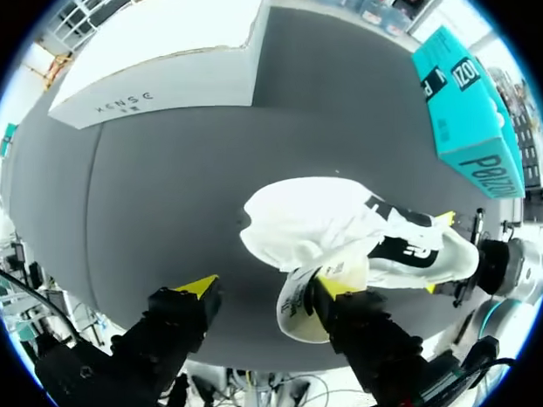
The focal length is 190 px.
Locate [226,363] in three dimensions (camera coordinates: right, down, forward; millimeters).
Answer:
(-71, 253, 203)

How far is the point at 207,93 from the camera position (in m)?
0.182

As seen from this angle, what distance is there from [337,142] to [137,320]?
408 millimetres

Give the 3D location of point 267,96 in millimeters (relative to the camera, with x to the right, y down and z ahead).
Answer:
(-5, -141, 215)

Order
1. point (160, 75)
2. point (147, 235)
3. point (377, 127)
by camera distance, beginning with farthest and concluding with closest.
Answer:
1. point (377, 127)
2. point (147, 235)
3. point (160, 75)

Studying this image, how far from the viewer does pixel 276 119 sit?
0.214 meters

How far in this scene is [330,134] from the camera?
21.8cm

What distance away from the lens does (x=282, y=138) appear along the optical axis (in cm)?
21.4

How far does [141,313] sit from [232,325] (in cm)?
15.3

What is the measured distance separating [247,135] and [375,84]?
0.237 metres

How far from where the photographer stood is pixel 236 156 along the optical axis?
0.211 meters

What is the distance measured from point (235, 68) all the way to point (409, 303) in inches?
16.62

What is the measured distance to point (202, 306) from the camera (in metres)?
0.081

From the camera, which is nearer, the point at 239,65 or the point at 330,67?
the point at 239,65

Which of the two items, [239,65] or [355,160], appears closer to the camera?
[239,65]

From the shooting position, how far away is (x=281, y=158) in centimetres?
21.3

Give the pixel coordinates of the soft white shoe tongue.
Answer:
(293, 317)

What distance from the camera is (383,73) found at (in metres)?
0.228
